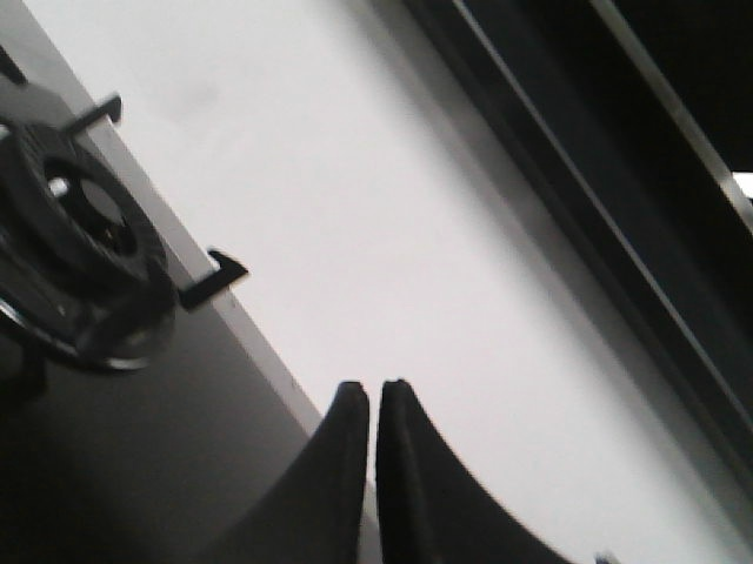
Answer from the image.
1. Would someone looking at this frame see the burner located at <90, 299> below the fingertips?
no
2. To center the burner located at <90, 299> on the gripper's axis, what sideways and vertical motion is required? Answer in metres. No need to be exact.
left by 0.14 m / down by 0.05 m
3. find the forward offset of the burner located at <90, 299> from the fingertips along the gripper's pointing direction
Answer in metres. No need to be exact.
roughly 0.17 m
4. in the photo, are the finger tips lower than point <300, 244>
yes
